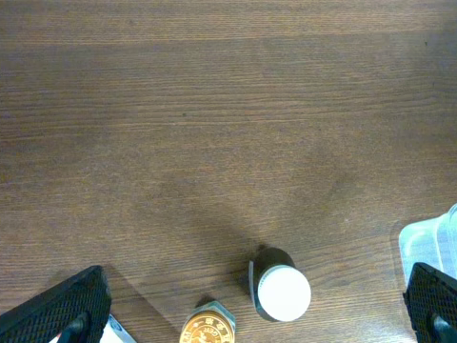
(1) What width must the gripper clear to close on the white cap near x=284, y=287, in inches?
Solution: 1.2in
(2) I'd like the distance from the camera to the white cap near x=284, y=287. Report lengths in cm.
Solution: 18.0cm
